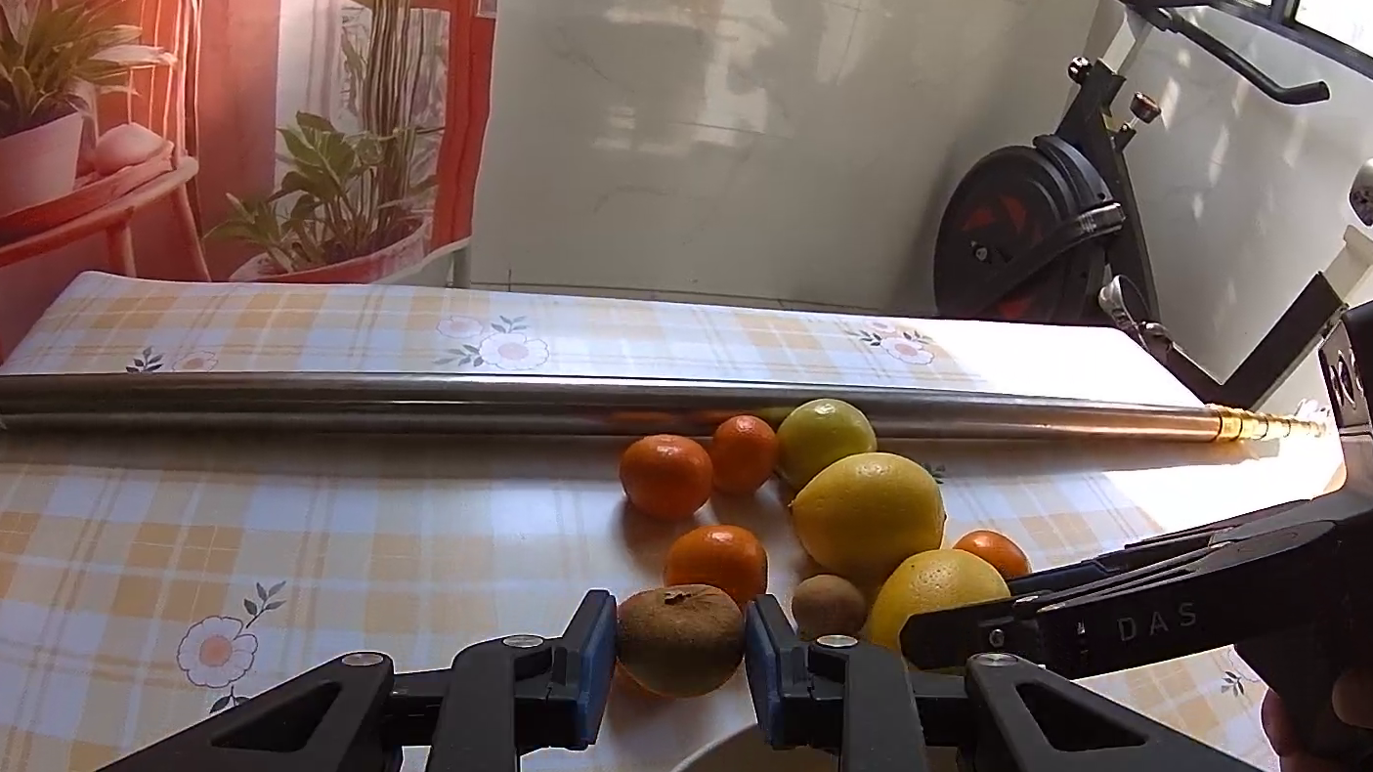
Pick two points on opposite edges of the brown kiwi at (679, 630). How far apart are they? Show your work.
Actual span ≈ 2.1 cm
Endpoints: (678, 590), (683, 698)
Span in pixels = sqrt((683 - 678)^2 + (698 - 590)^2) = 108 px
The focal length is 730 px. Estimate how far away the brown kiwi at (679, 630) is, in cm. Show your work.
Distance from the camera = focal length * actual span / span in pixels = 730 * 2.1 / 108 = 14.2 cm
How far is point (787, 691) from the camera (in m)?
0.104
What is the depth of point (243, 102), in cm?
68.1
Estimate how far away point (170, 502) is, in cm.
25.4
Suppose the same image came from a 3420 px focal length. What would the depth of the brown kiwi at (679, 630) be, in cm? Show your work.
Distance from the camera = focal length * actual span / span in pixels = 3420 * 2.1 / 108 = 66.5 cm
